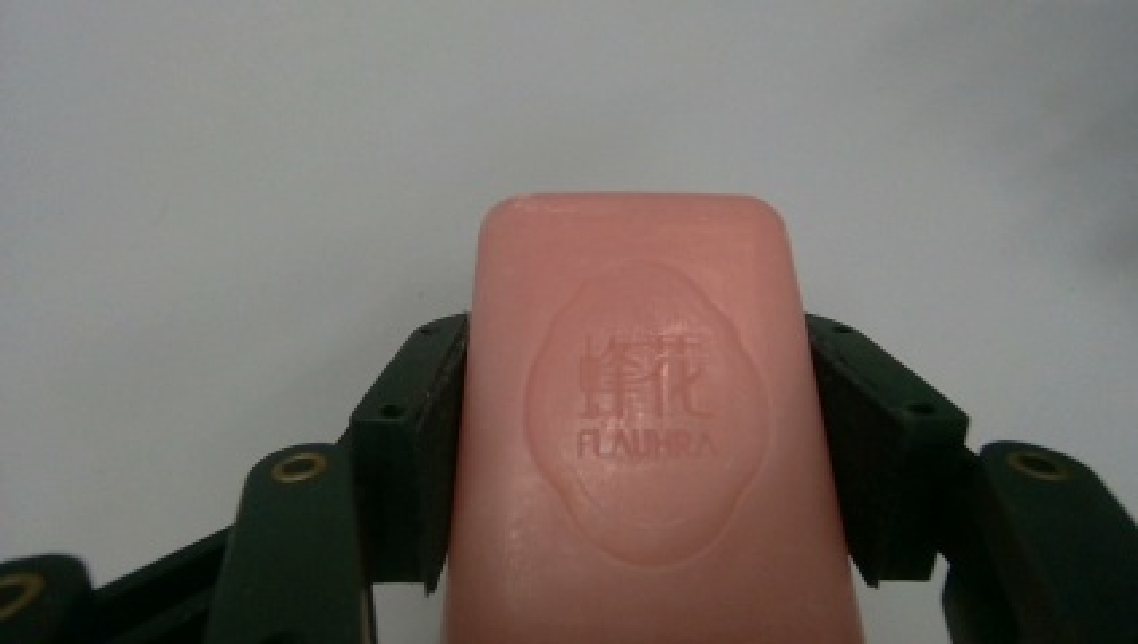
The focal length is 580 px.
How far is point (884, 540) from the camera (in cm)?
6.7
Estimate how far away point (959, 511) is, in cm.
6.4
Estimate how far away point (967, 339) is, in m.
0.146
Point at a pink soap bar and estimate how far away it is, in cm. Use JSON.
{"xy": [645, 529], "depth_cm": 6.4}
